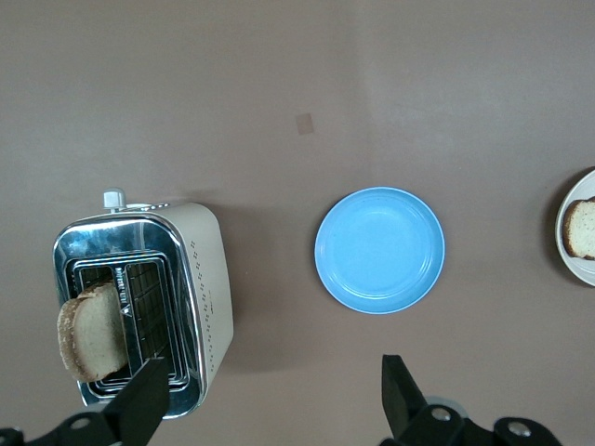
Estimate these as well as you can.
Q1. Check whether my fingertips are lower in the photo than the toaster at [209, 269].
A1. Yes.

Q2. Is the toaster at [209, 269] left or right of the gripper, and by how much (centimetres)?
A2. Best guess: 10.8cm left.

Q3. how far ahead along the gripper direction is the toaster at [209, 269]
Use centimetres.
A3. 30.4cm forward.

